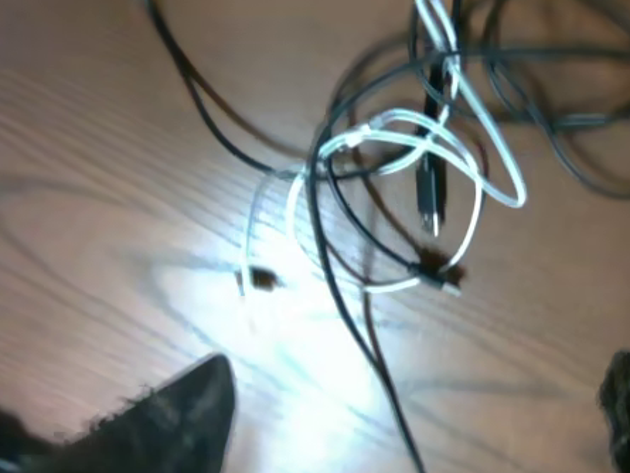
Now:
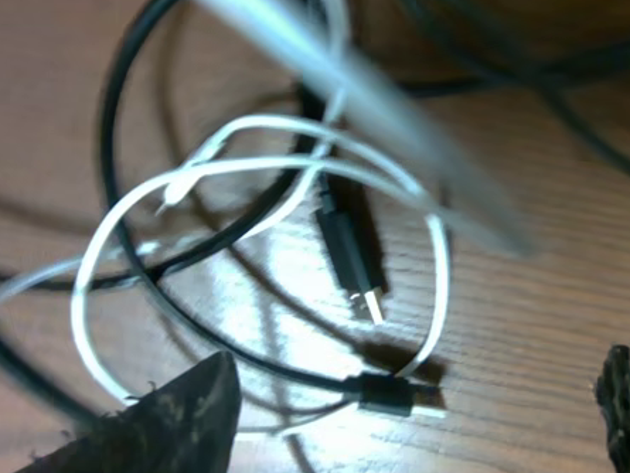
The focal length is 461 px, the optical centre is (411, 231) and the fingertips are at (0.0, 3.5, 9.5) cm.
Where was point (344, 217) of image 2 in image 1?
[433, 173]
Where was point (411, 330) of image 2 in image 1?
[449, 247]
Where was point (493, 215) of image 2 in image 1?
[509, 190]
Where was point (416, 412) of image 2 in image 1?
[445, 290]
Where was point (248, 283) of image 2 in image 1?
[368, 198]
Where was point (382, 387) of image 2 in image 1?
[429, 273]
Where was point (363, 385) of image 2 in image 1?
[418, 269]
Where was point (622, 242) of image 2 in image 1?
[573, 222]
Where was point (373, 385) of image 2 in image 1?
[424, 270]
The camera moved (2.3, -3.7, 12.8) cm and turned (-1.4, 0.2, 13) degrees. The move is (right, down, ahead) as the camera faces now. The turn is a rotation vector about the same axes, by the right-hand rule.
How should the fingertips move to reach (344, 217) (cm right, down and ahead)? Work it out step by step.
Match in image 1: (433, 173)
Lens distortion: small
With the camera's turn undone = (433, 173) rotated by (1.4, -0.2, -13) degrees = (417, 158)
Shift in x = 417 - 344 = 73 px
Pixels from centre = 417 - 411 = 6 px
Depth = (focal length * move right - pixels from centre * move ahead) / shift = (461 * 2.3 - 6 * 12.8) / 73 = (1060.3 - 76.8) / 73 = 983.5 / 73 = 13.5 cm
Right of the camera = (x - centre x) * depth / focal length = (344 - 411) * 13.5 / 461 = -2.0 cm
Down from the camera = (y - centre y) * depth / focal length = (217 - 231) * 13.5 / 461 = -0.4 cm
Offset = (right, down, depth) - fingertips = (-2.0, -0.4, 13.5) - (0.0, 3.5, 9.5) = (-2.0, -3.9, 4.0) cm
Would closing now pinch that exact spot? no
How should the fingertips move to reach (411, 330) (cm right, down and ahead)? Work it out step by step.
Match in image 1: (449, 247)
Lens distortion: small
With the camera's turn undone = (449, 247) rotated by (1.4, -0.2, -13) degrees = (449, 227)
Shift in y = 227 - 330 = -103 px
Pixels from centre = 227 - 231 = -4 px
Depth = (focal length * move down - pixels from centre * move ahead) / shift = (461 * (-3.7) - (-4) * 12.8) / (-103) = (-1705.7 - (-51.2)) / (-103) = -1654.5 / (-103) = 16.1 cm
Right of the camera = (x - centre x) * depth / focal length = (411 - 411) * 16.1 / 461 = 0.0 cm
Down from the camera = (y - centre y) * depth / focal length = (330 - 231) * 16.1 / 461 = 3.5 cm
Offset = (right, down, depth) - fingertips = (0.0, 3.5, 16.1) - (0.0, 3.5, 9.5) = (0.0, 0.0, 6.6) cm
Would closing now pinch that exact spot? no
